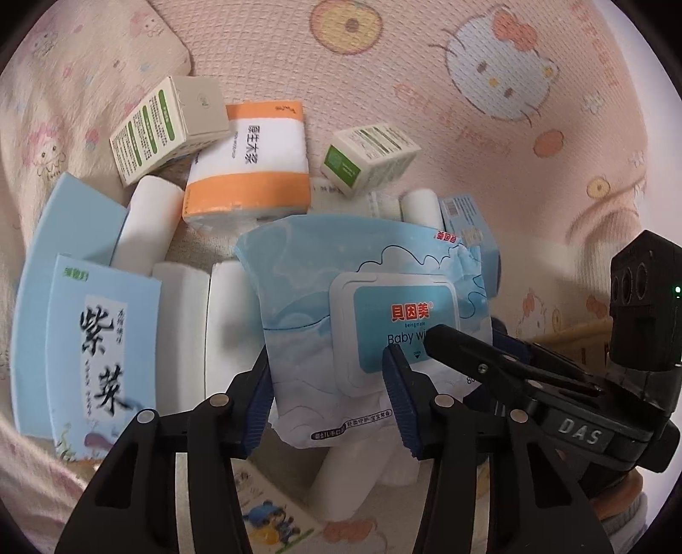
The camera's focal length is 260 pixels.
For this image, is the blue baby wipes pack at pixel (367,307) less than 60 mm away from the camera? Reply YES or NO.
NO

For this image, is point (320,274) less than 200 mm away from the camera? Reply YES or NO.
YES

For this image, is point (268,304) less than 180 mm away from the camera? Reply YES or NO.
YES

For this image, is the orange tissue pack at pixel (252,166) less than 80 mm away from the camera? Reply YES or NO.
NO

For this image, is point (218,181) less than 360 mm away from the camera? Reply YES or NO.
YES

For this image, is point (326,98) less than 400 mm away from the camera? Reply YES or NO.
YES

please estimate depth for point (491,249)
[millimetres]
Looks like 182 mm.

Between the Hello Kitty play mat at pixel (469,128) and point (149,157), which is nearer the lens?
Looks like point (149,157).

